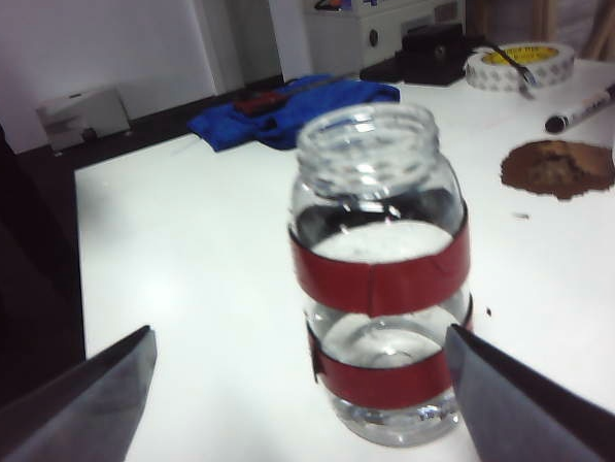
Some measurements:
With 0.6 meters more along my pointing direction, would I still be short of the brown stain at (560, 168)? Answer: No
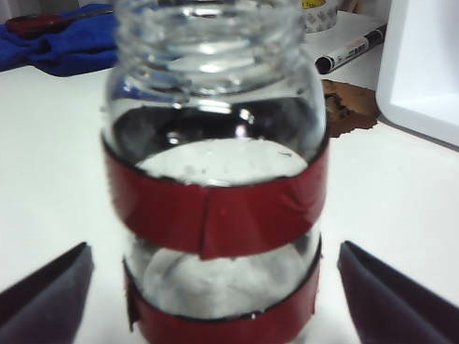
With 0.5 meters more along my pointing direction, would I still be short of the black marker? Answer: No
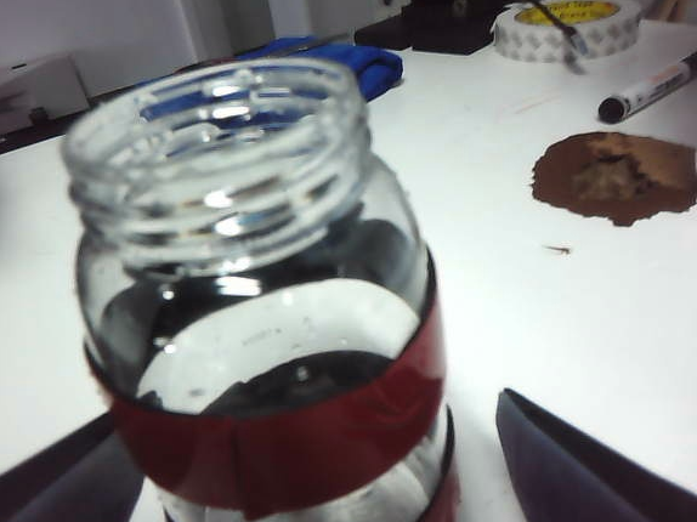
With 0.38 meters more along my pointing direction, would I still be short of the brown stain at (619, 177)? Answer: No
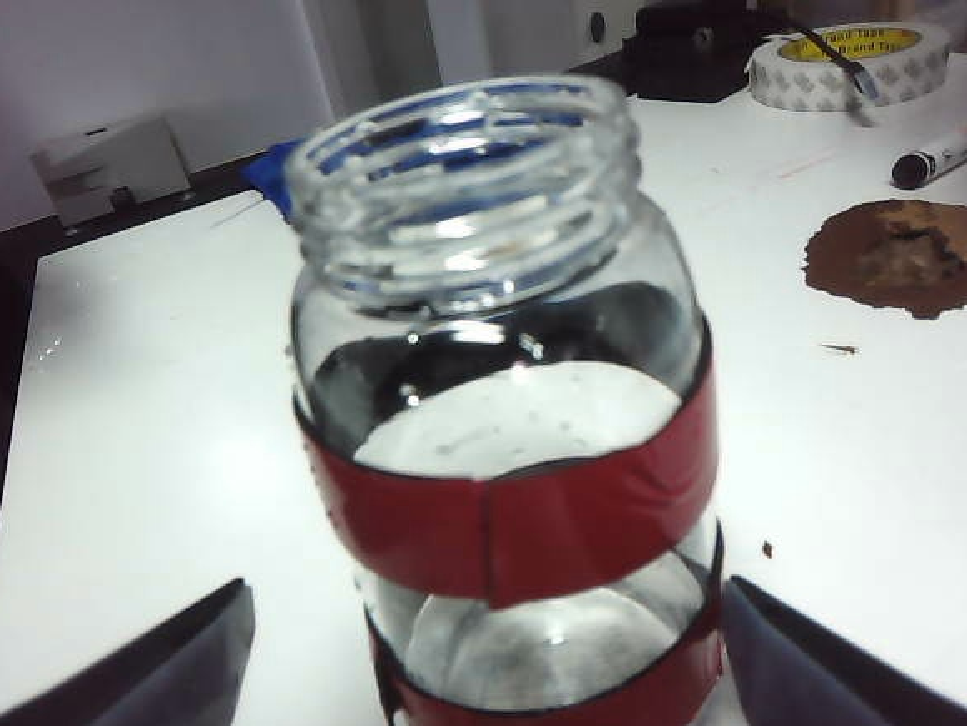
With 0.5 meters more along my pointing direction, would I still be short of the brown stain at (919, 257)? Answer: No
